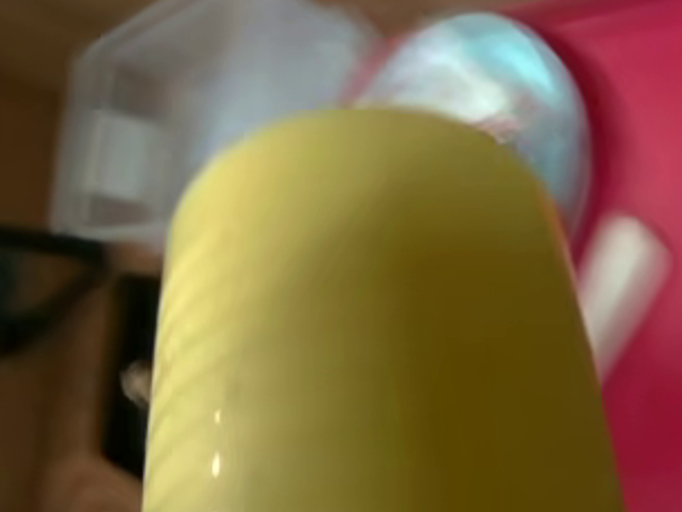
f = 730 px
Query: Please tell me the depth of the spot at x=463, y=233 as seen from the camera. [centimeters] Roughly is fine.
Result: about 9 cm
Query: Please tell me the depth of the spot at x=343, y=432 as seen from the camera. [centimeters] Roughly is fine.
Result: about 7 cm
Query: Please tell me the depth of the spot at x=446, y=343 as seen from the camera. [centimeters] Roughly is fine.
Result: about 8 cm
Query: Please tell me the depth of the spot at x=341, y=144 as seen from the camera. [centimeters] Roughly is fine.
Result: about 9 cm
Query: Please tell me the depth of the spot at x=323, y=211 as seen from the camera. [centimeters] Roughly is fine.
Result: about 9 cm
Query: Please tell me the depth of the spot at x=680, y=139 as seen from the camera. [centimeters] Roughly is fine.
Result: about 33 cm
